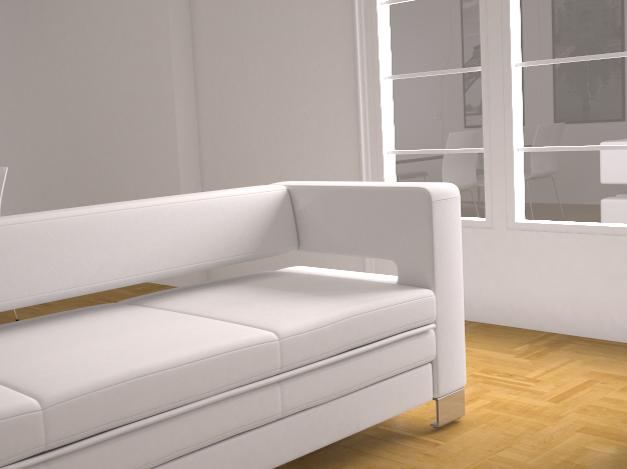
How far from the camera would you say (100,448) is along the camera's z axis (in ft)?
6.77

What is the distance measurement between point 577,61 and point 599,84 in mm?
153

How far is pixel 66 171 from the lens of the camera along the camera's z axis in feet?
22.6

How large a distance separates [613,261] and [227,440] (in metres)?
2.43

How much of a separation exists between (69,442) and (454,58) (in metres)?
3.25

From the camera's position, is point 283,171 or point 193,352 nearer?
point 193,352

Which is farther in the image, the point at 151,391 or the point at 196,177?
the point at 196,177

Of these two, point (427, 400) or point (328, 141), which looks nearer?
point (427, 400)

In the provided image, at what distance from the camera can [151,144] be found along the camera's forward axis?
6.10 metres

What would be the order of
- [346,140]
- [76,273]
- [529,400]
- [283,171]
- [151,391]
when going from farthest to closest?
1. [283,171]
2. [346,140]
3. [529,400]
4. [76,273]
5. [151,391]

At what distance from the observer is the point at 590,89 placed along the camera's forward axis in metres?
4.19

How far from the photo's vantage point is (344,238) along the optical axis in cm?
327

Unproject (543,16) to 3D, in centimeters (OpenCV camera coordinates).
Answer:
(108, -103, 429)

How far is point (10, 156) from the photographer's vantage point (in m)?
7.47

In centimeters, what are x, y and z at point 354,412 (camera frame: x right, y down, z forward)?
(12, 55, 276)

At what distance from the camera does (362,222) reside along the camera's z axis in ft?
10.5

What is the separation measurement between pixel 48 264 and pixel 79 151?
168 inches

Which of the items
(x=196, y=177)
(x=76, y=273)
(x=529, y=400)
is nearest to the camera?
(x=76, y=273)

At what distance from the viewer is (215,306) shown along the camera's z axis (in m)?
2.81

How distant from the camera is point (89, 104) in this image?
21.5ft

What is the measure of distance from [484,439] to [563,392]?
61 cm

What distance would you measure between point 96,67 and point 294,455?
456 centimetres

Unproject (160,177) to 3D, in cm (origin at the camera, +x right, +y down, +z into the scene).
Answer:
(-106, -39, 607)
